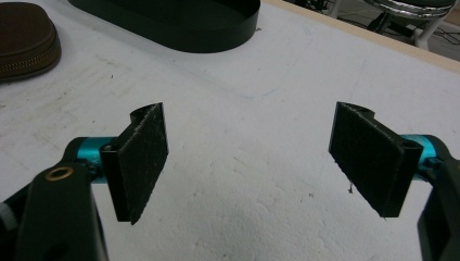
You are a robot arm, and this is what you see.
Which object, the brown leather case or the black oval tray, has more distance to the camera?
black oval tray

